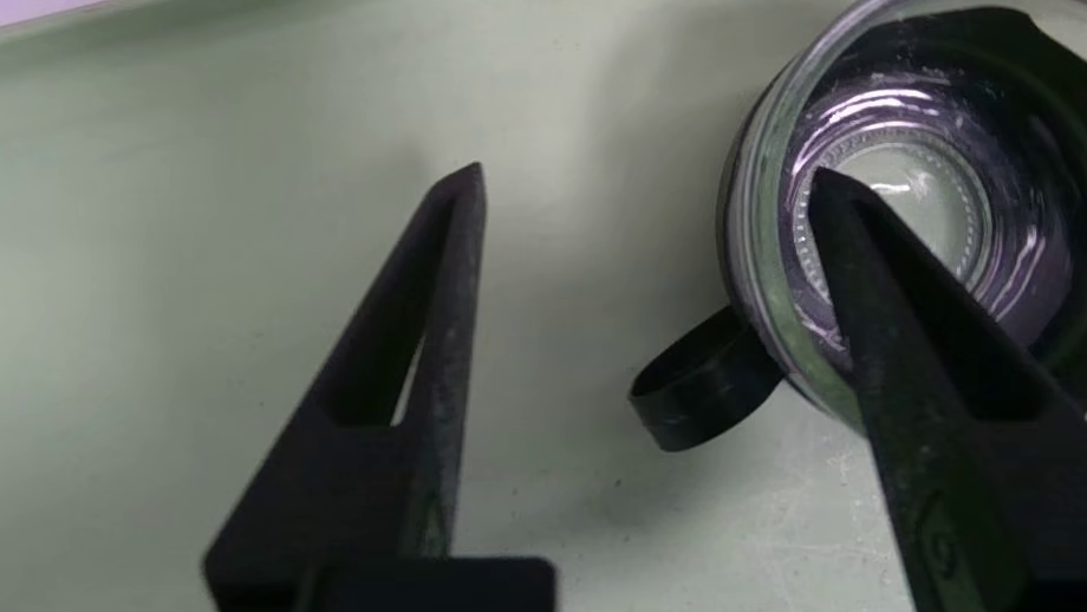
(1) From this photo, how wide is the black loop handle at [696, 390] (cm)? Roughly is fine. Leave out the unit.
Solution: 2
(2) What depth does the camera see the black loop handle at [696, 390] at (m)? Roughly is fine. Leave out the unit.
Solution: 0.12
